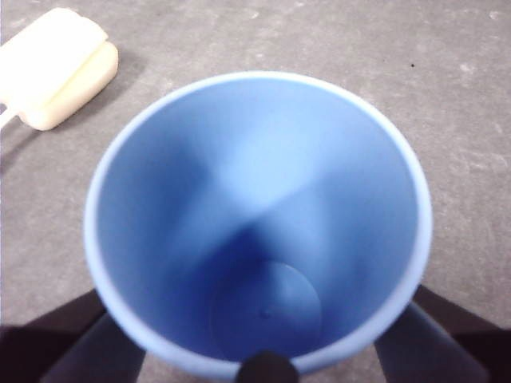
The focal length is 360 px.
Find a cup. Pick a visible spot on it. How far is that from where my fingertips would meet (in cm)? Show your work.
Where the fingertips would meet: at (261, 259), depth ≈ 13.4 cm
Cup: at (258, 209), depth ≈ 13.7 cm
Ahead = object depth - fingertip depth = 13.7 - 13.4 = 0.3 cm
Right of the fingertips ≈ -0.1 cm
Down from the fingertips ≈ -1.9 cm
Distance = sqrt(ahead^2 + right^2 + down^2) = sqrt(0.3^2 + (-0.1)^2 + (-1.9)^2) = 1.9 cm
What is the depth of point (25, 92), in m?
0.213
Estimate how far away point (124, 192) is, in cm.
9.1
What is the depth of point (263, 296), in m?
0.152
